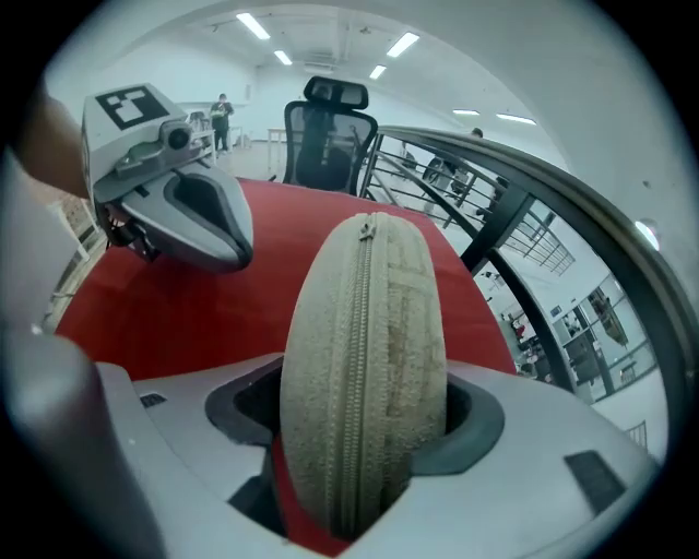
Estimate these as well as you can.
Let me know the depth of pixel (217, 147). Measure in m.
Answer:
3.01
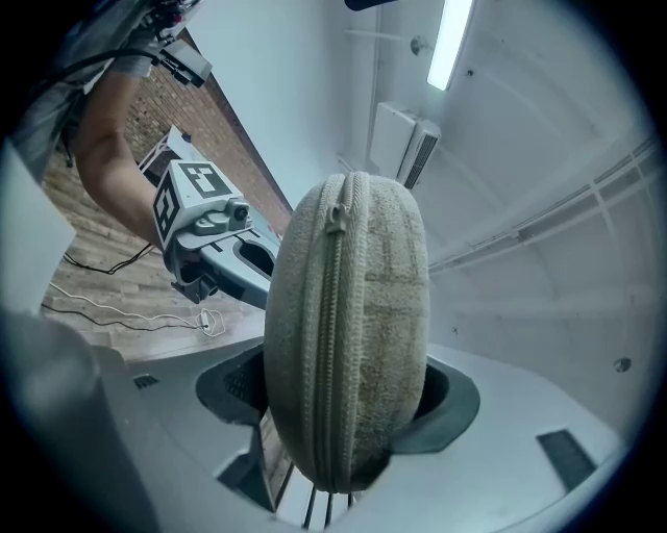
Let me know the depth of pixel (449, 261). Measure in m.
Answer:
2.74
